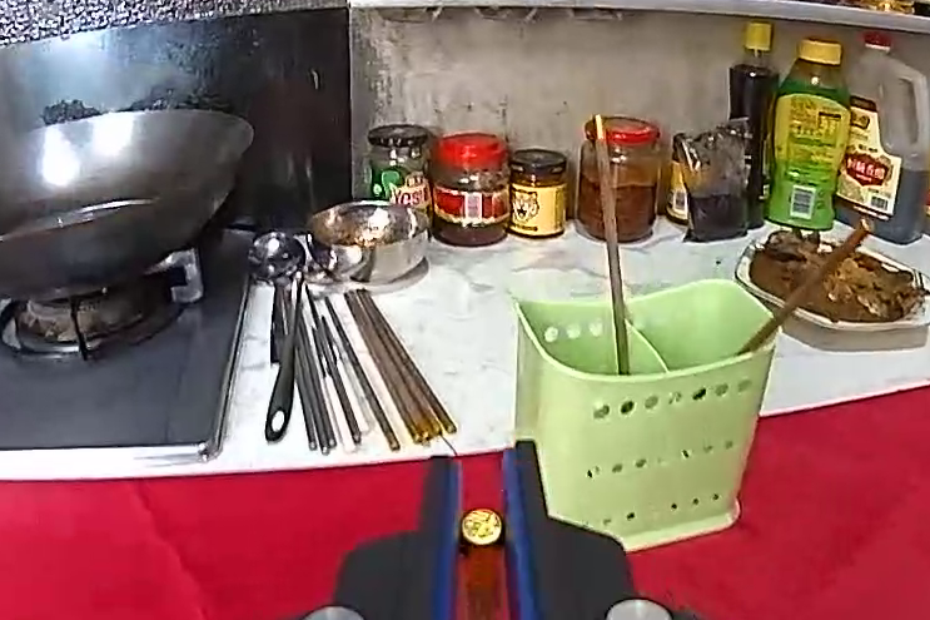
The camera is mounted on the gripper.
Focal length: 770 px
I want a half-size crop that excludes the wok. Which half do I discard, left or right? left
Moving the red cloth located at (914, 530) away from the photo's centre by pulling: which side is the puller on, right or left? right
